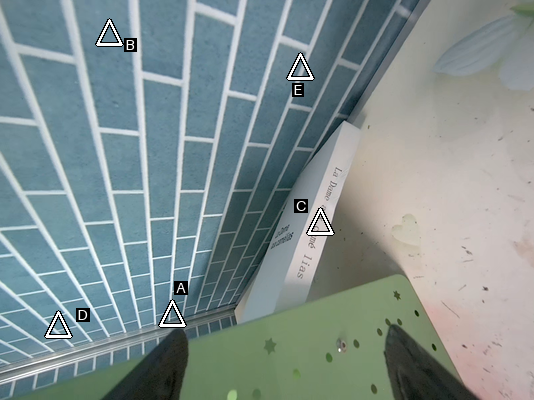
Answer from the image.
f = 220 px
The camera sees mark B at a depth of 19.7 cm.
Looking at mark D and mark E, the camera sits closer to mark E.
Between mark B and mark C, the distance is 23.5 cm.
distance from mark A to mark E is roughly 75.0 cm
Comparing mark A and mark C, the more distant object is mark A.
